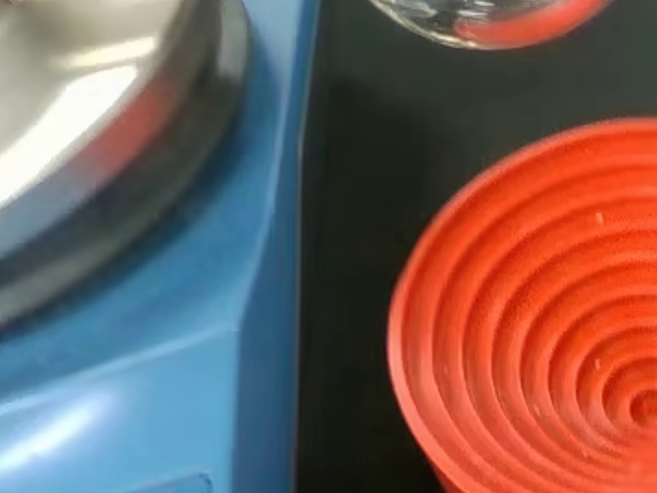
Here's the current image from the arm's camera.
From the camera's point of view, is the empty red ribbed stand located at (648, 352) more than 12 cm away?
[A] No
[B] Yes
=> B
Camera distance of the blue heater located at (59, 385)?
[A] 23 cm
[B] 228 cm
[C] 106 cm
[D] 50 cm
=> A
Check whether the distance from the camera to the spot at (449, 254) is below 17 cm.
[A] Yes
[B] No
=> B
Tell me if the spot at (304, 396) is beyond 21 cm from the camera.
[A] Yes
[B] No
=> A
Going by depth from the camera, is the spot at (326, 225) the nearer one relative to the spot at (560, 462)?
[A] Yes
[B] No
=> B
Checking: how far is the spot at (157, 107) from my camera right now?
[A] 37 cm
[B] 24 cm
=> B
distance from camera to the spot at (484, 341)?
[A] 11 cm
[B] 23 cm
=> B
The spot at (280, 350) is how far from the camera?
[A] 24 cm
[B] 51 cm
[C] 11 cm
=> A
